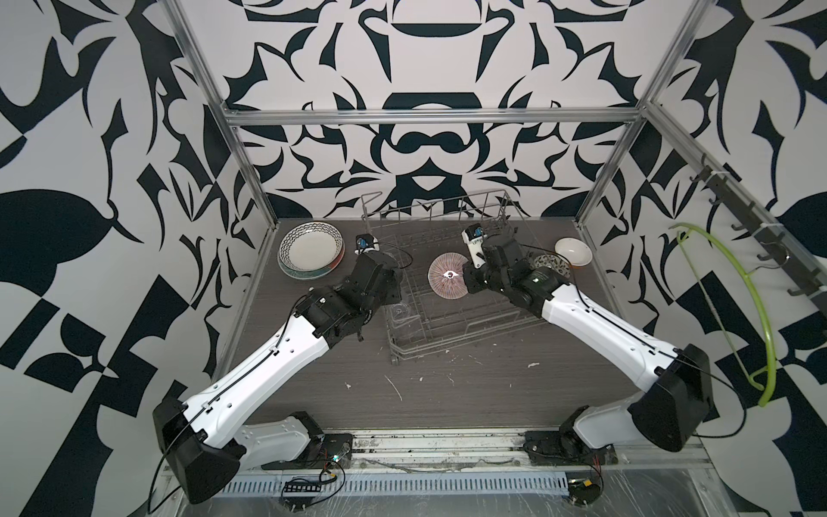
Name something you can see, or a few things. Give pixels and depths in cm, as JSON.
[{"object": "clear faceted plastic cup", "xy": [399, 325], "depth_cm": 73.4}, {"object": "green plastic hanger", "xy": [680, 235], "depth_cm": 80.1}, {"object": "white orange small bowl", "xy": [575, 252], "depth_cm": 110.4}]
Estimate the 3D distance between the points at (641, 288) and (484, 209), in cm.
53.0
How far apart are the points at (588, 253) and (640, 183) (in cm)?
25.6
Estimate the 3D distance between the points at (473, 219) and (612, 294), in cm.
54.2
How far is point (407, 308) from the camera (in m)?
0.845
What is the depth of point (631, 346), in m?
0.462
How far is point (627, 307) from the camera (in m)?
1.041
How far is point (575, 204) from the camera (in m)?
1.223
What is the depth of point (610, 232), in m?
1.118
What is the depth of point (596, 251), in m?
1.203
